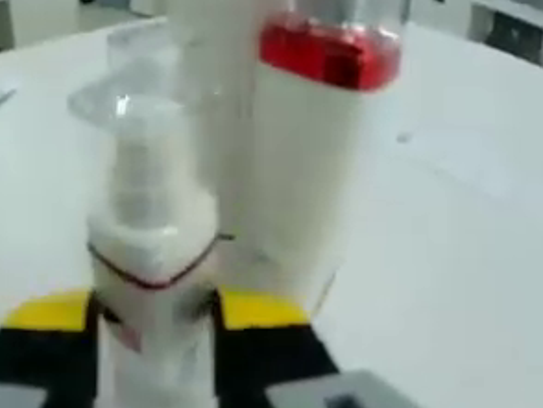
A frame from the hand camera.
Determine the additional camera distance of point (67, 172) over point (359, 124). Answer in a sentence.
The range offset of point (67, 172) beyond point (359, 124) is 0.136m.
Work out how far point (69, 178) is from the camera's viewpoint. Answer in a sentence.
From the viewpoint of this photo, point (69, 178) is 0.230m away.
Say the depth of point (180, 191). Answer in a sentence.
From the look of it, point (180, 191) is 0.083m from the camera.
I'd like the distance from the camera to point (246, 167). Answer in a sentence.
The range from the camera to point (246, 167) is 0.127m.
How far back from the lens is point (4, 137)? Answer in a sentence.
The camera is separated from point (4, 137) by 0.253m.
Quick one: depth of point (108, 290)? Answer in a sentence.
Point (108, 290) sits 0.094m from the camera.
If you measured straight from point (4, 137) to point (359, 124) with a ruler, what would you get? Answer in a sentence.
Measured point to point, point (4, 137) and point (359, 124) are 0.283m apart.
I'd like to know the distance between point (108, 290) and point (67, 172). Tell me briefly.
Straight-line distance, point (108, 290) to point (67, 172): 0.175m.
